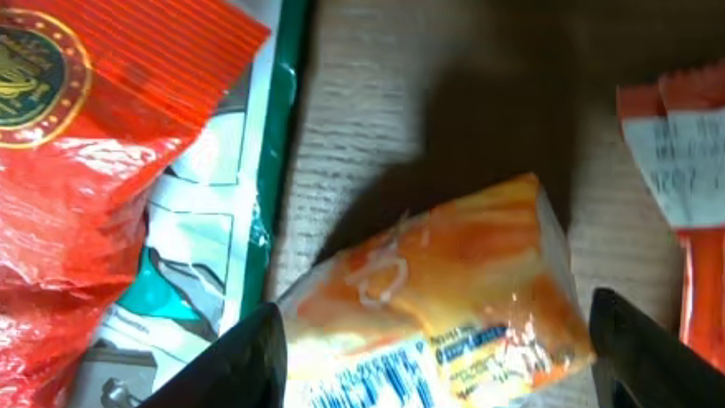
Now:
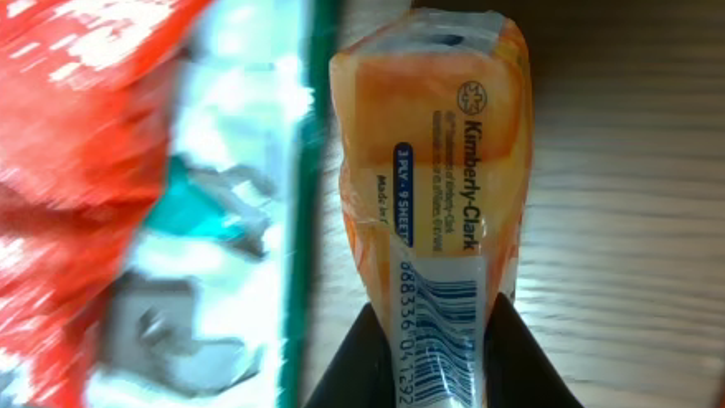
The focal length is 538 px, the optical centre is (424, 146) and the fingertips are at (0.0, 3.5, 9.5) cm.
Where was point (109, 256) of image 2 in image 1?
[85, 331]
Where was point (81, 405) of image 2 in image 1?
out of view
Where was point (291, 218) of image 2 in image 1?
[241, 306]
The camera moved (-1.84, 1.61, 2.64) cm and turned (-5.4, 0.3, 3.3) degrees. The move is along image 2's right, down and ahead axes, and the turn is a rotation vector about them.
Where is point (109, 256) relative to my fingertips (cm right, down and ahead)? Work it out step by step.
Same point in image 1: (85, 331)
Lens distortion: small
Corrected for the turn = (85, 331) rotated by (5.4, -0.3, -3.3) degrees = (100, 295)
Shift in y = 295 − 256 = 39 px
Pixels from centre = 295 − 146 = 149 px
Depth = (focal length × move down − pixels from centre × move ahead) / shift = (538 × 1.61 − 149 × 2.64) / 39 = (866.18 − 393.36) / 39 = 472.82 / 39 = 12.1 cm
Right of the camera = (x − centre x) × depth / focal length = (109 − 424) × 12.1 / 538 = -7.1 cm
Down from the camera = (y − centre y) × depth / focal length = (256 − 146) × 12.1 / 538 = 2.5 cm
Offset = (right, down, depth) − fingertips = (-7.1, 2.5, 12.1) − (0.0, 3.5, 9.5) = (-7.1, -1.0, 2.6) cm
Between the fingers? no
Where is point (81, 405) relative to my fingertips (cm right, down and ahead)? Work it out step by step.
Same point in image 1: out of view, so can't triangulate
Depth by eye ≈ 13.9 cm
Right of the camera ≈ -9.0 cm
Down from the camera ≈ 6.8 cm
Offset = (right, down, depth) − fingertips = (-9.0, 6.8, 13.9) − (0.0, 3.5, 9.5) = (-9.0, 3.3, 4.4) cm
Between the fingers? no
